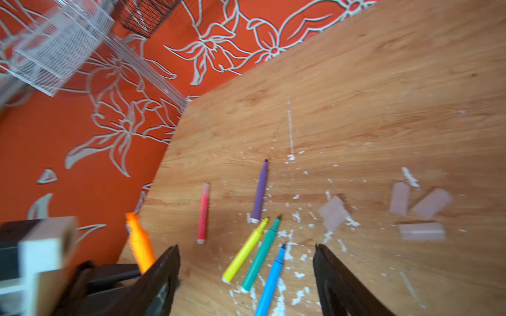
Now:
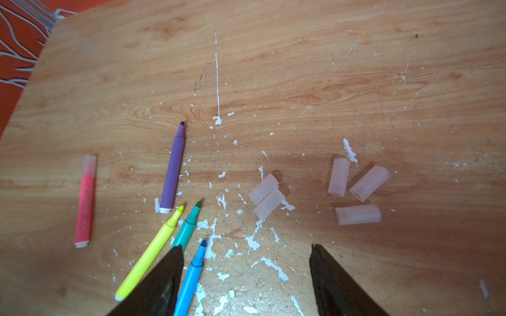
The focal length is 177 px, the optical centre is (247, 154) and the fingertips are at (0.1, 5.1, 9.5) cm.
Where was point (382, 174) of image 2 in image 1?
[443, 197]
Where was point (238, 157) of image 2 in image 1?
[308, 184]
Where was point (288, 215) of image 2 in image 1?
[353, 230]
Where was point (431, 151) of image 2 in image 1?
[502, 175]
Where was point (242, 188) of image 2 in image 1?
[312, 207]
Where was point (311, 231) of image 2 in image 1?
[376, 244]
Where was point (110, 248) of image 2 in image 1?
[217, 246]
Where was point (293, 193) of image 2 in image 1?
[356, 212]
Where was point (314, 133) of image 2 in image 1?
[374, 164]
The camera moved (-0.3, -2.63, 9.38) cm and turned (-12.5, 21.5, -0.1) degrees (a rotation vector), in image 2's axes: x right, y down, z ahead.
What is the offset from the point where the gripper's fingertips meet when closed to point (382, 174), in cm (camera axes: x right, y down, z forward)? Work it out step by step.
In image 1: (443, 197)
Lens distortion: small
With the camera's turn undone = (443, 197) rotated by (12.5, -21.5, 0.1) degrees = (332, 152)
Parallax in x = 332 - 382 = -50 px
Pixels from centre = 332 - 247 = 85 px
Depth = (focal length · move right - pixels from centre · move ahead) / parallax = (177 · (-0.3) - 85 · 9.38) / (-50) = (-53.1 - 797.3) / (-50) = -850.4 / (-50) = 17.0 cm
Right of the camera = (x - centre x) · depth / focal length = (382 - 247) · 17.0 / 177 = 13.0 cm
Down from the camera = (y - centre y) · depth / focal length = (174 - 154) · 17.0 / 177 = 1.9 cm
From the fingertips = (right, down, depth) - fingertips = (13.0, 1.9, 17.0) - (0.1, 5.1, 9.5) = (12.9, -3.2, 7.5) cm
Would the fingertips close on that exact spot? no
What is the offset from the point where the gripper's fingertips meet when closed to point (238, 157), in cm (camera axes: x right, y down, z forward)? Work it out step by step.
In image 1: (308, 184)
Lens distortion: small, but non-square pixels can throw off triangulation
Estimated depth ≈ 23.5 cm
Right of the camera = (x - centre x) · depth / focal length = (238 - 247) · 23.5 / 177 = -1.2 cm
Down from the camera = (y - centre y) · depth / focal length = (157 - 154) · 23.5 / 177 = 0.4 cm
From the fingertips = (right, down, depth) - fingertips = (-1.2, 0.4, 23.5) - (0.1, 5.1, 9.5) = (-1.3, -4.7, 14.0) cm
Would the fingertips close on that exact spot? no
